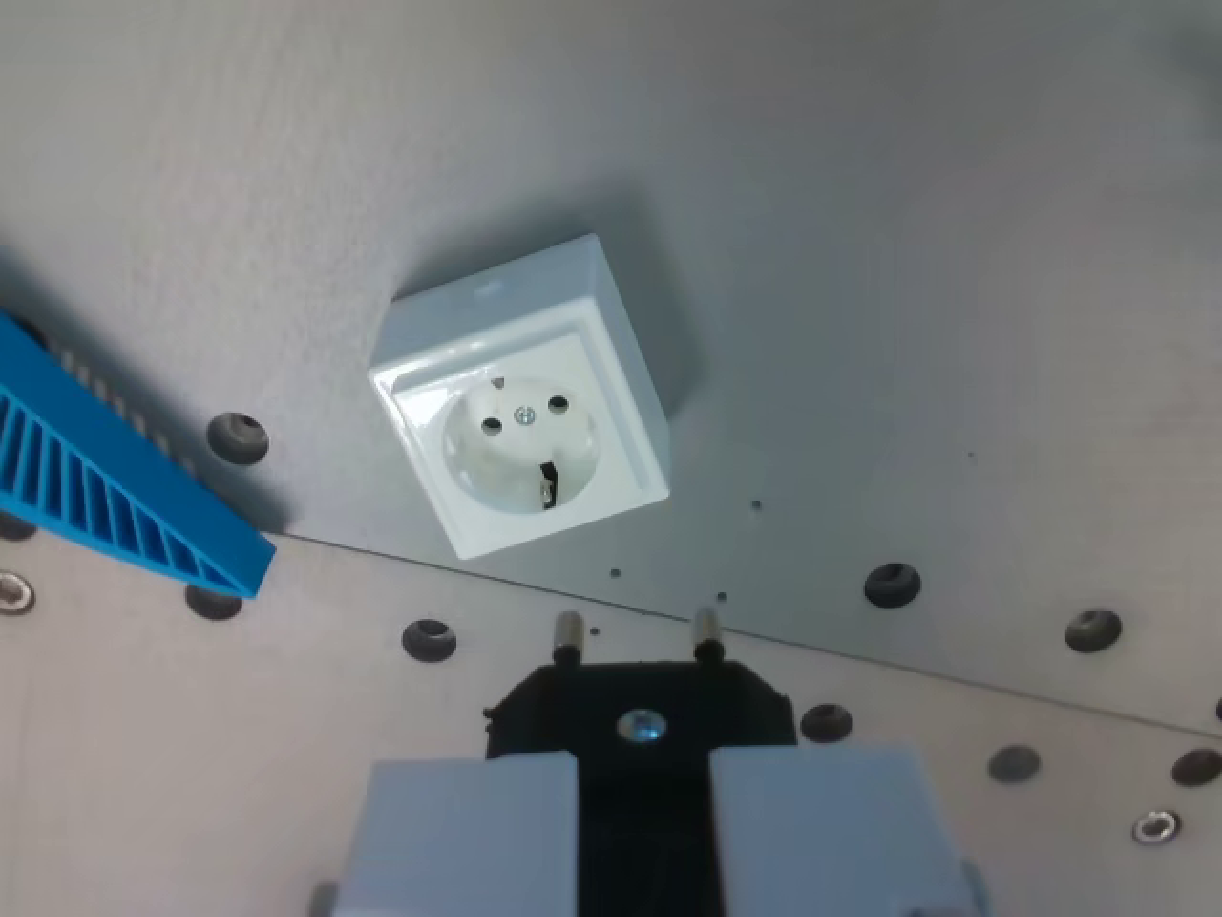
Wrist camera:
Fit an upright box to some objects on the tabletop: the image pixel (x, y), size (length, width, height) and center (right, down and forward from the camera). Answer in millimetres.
- white power socket: [520, 396], [61, 61, 51], [-21, -19, 312] mm

